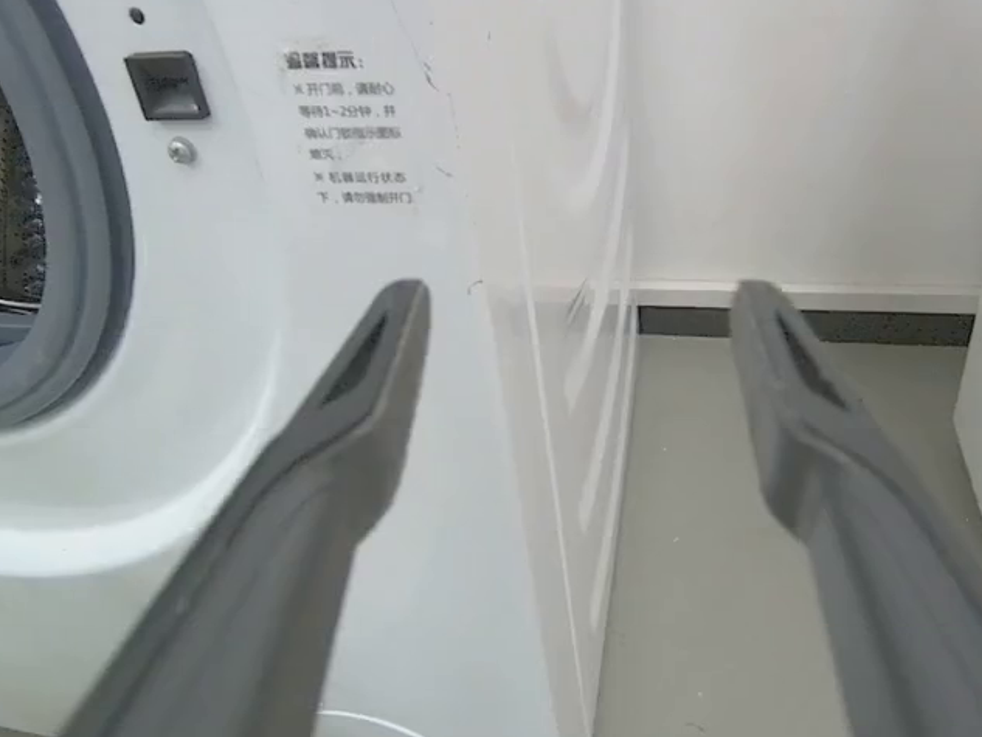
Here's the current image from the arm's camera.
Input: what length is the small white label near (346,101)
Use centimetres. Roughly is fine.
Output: 5 centimeters
